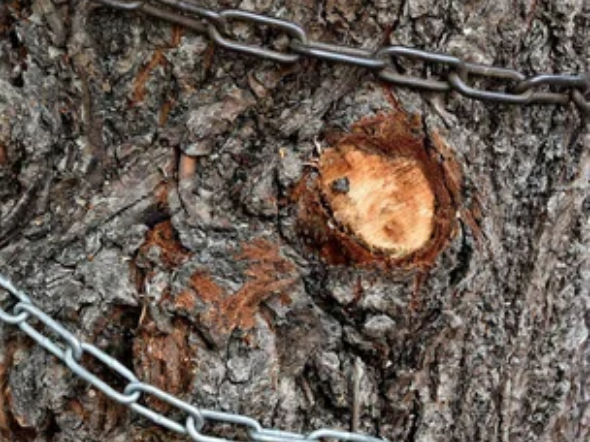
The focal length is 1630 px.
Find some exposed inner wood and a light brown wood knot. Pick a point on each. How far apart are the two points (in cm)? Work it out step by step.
Exposed inner wood: pixel (379, 198), depth ≈ 87.5 cm
Light brown wood knot: pixel (379, 196), depth ≈ 87.5 cm
Offset in the image plane ≈ 0.1 cm
Depth offset = 87.5 − 87.5 = 0.0 cm
Distance = √(offset in the image plane² + depth offset²) = √(0.1² + 0.0²) = 0.1 cm
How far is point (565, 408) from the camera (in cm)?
96.2
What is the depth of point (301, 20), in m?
0.899
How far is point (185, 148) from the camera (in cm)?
90.6
